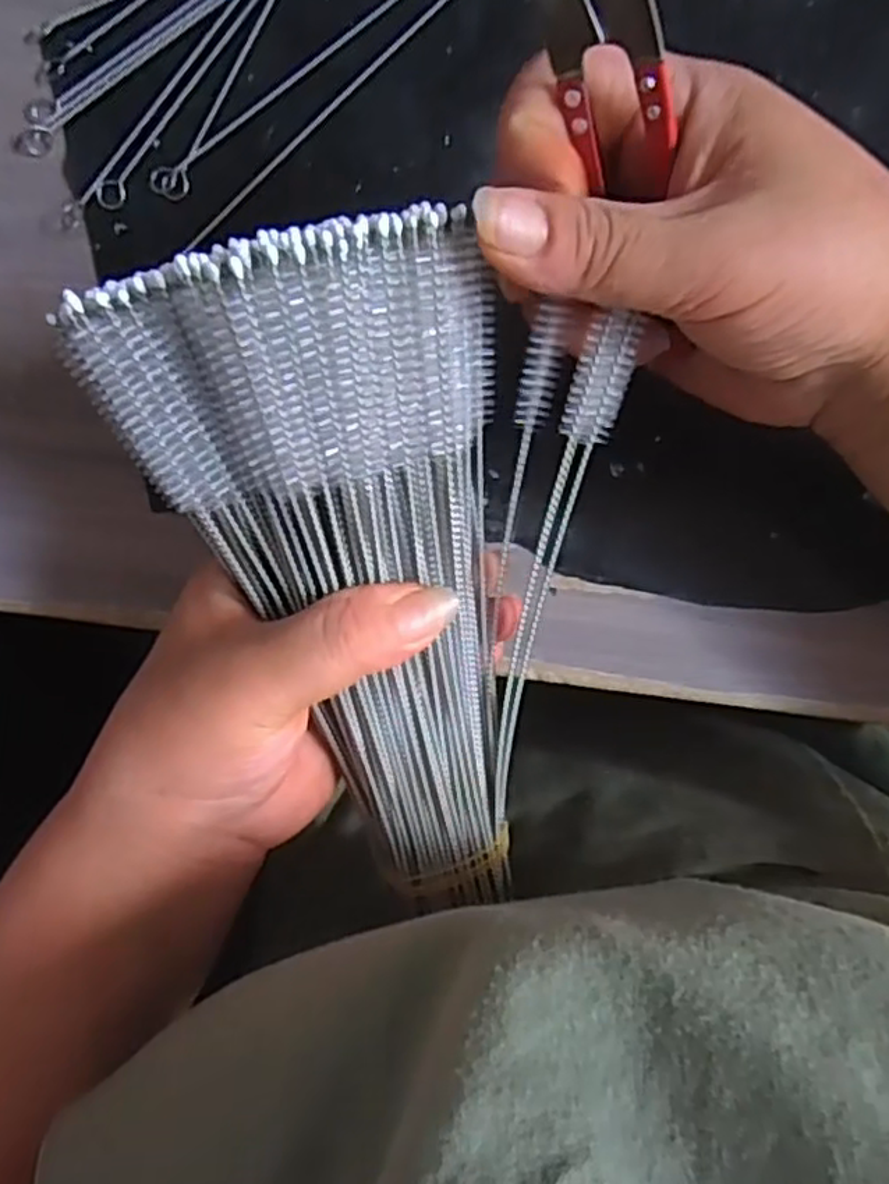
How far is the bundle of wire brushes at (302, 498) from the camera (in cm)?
23.6
